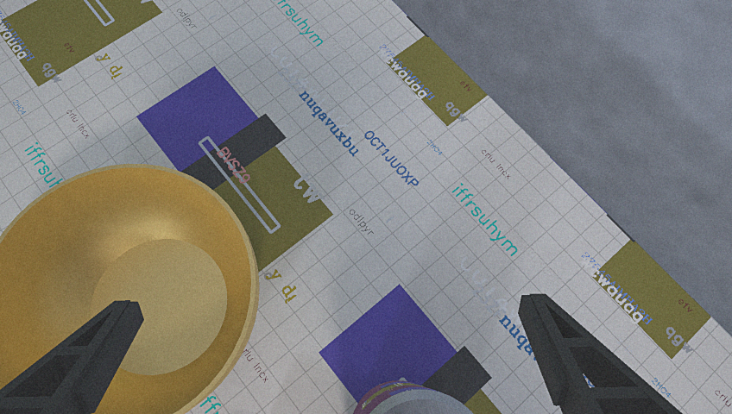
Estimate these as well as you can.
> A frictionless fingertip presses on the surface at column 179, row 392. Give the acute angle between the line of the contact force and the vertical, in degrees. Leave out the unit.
54
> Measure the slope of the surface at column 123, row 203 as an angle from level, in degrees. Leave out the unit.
64
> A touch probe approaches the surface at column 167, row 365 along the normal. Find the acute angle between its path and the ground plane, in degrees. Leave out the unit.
90
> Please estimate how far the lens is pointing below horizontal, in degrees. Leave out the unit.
72
